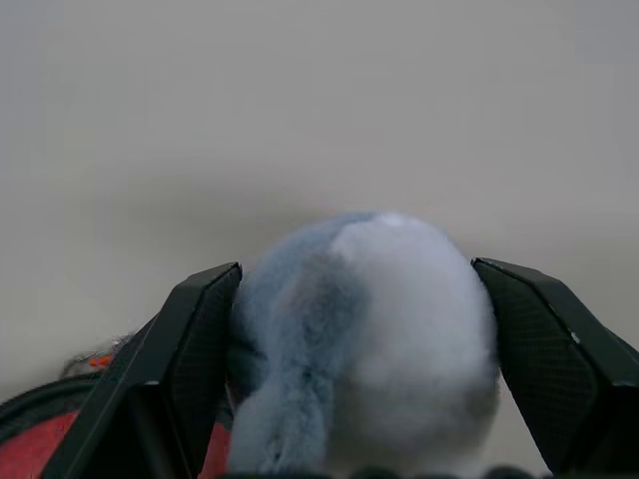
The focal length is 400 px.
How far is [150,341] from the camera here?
0.063m

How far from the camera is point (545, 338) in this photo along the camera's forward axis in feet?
0.226

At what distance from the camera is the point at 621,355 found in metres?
0.060

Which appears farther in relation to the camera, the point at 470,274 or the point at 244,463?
the point at 470,274

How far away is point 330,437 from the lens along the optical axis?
0.064 m

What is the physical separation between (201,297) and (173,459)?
0.086 ft

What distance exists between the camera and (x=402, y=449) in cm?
7.1

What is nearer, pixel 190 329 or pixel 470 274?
pixel 190 329

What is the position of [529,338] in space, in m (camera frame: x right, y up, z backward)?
(0.040, -0.019, -0.073)

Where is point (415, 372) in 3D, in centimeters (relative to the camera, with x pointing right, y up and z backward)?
(1.9, -2.5, -7.3)

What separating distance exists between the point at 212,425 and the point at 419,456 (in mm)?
39

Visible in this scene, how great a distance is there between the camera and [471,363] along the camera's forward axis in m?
0.078

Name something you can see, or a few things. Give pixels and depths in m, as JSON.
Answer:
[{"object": "grey-blue fluffy ball", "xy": [369, 330], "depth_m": 0.071}]

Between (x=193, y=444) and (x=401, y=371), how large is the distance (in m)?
0.038

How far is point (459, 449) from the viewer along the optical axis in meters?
0.078

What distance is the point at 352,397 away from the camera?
0.068m

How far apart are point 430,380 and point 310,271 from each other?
0.100ft
